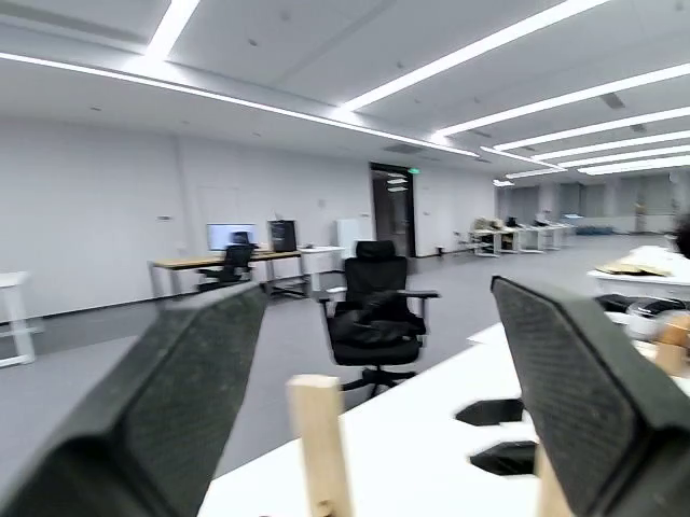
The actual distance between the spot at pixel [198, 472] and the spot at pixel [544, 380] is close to 7 cm.
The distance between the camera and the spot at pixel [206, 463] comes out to 7 cm.
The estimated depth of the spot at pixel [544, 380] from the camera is 7 cm.
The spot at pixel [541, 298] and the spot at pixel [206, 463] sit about 8 cm from each other.
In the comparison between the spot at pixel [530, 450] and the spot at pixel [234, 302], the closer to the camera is the spot at pixel [234, 302].
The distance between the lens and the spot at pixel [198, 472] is 6 cm.
